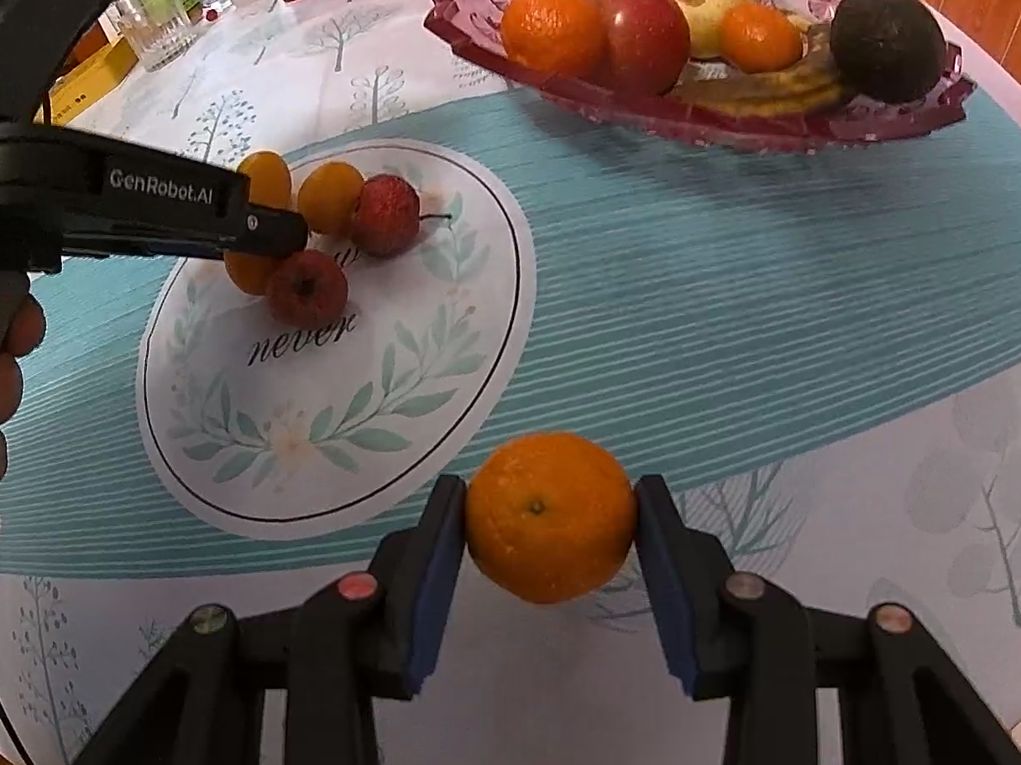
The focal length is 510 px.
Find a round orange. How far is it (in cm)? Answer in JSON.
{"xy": [549, 509], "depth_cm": 10.2}
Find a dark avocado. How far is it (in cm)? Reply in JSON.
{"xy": [890, 51], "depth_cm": 14.7}
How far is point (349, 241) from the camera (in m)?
0.22
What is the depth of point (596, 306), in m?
0.19
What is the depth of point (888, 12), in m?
0.14
